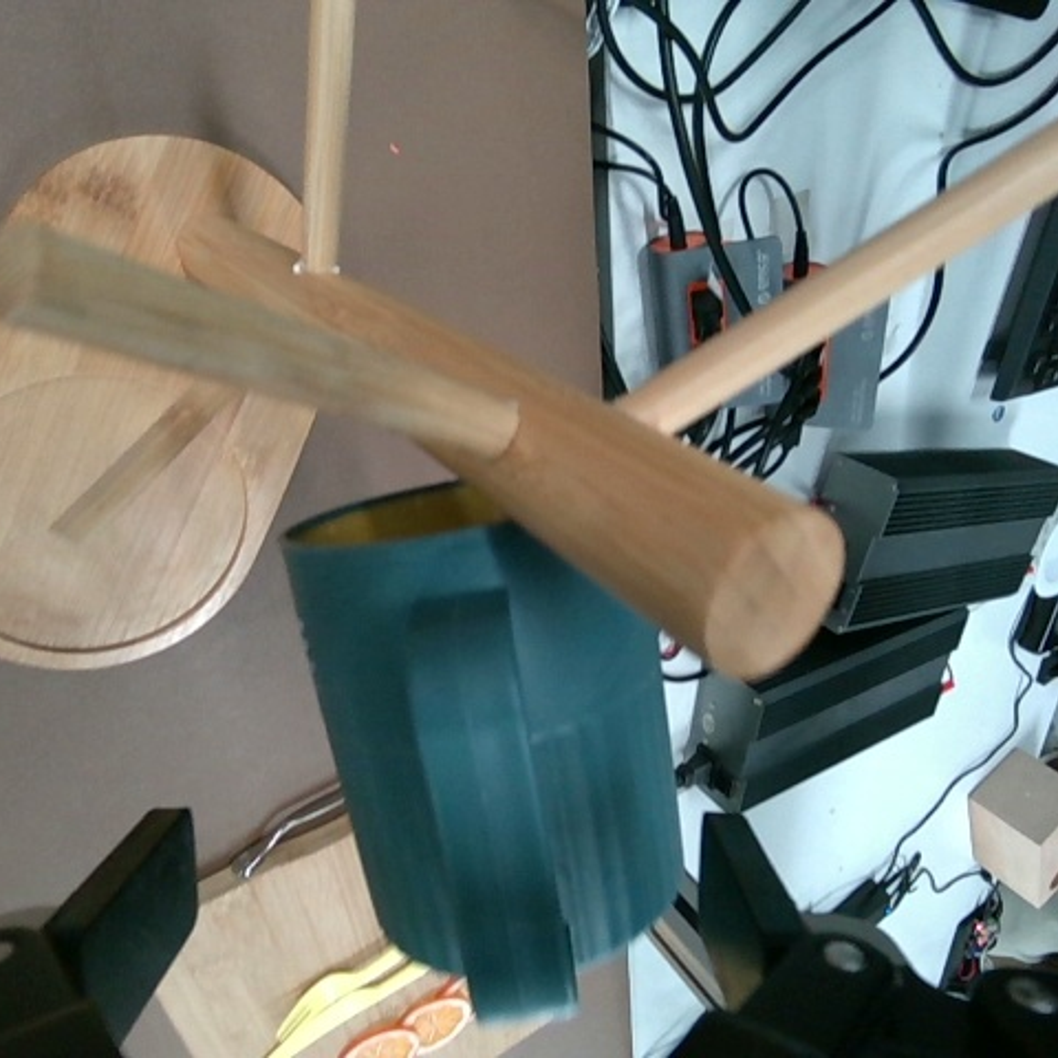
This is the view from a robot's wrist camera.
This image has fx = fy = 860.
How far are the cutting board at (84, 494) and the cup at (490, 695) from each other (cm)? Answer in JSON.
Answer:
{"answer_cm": 25.0}
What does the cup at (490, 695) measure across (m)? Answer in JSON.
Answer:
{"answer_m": 0.068}
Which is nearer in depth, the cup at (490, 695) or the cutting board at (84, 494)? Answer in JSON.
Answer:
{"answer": "cup"}
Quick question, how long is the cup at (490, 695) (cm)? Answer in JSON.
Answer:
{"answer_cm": 10.5}
